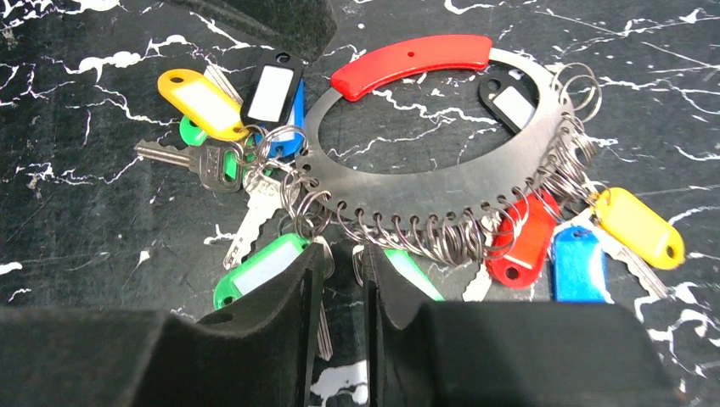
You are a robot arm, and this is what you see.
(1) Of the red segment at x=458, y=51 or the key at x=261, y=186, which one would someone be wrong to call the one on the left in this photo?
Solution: the red segment
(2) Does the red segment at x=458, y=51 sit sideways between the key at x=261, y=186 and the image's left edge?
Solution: no
